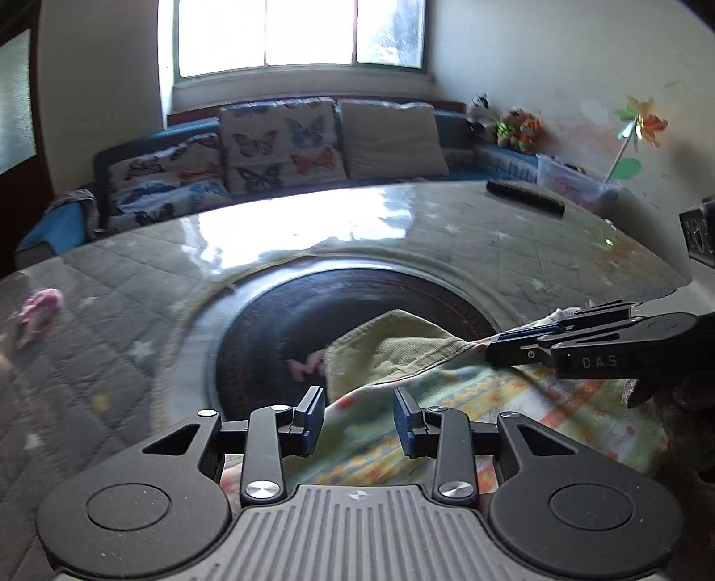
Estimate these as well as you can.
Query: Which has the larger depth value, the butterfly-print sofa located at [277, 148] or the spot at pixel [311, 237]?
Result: butterfly-print sofa located at [277, 148]
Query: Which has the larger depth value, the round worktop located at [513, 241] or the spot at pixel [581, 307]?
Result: round worktop located at [513, 241]
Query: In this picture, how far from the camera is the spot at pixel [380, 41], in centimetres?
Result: 206.7
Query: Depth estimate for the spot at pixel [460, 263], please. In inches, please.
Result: 13.9
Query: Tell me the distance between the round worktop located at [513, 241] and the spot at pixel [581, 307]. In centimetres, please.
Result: 14.4
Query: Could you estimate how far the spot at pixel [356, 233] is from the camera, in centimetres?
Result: 39.8
